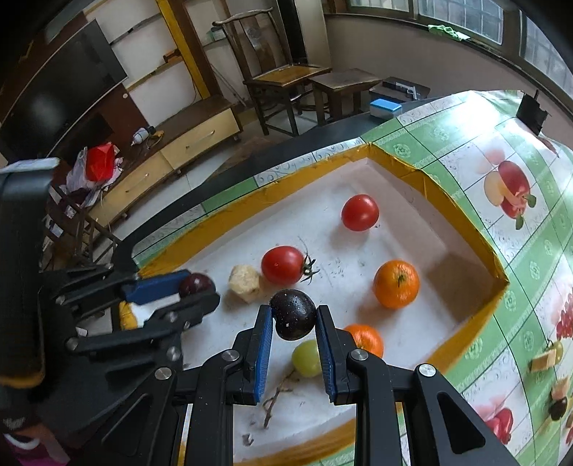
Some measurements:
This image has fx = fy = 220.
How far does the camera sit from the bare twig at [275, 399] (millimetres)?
Around 133 millimetres.
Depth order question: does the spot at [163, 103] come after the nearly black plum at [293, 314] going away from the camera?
Yep
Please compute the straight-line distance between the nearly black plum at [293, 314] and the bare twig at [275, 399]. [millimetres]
About 86 millimetres, straight-line.
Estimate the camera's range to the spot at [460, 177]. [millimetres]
It's about 189 millimetres away.
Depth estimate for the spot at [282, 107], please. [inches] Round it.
Around 69 inches.
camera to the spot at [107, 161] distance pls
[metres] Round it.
Depth: 1.22 metres.
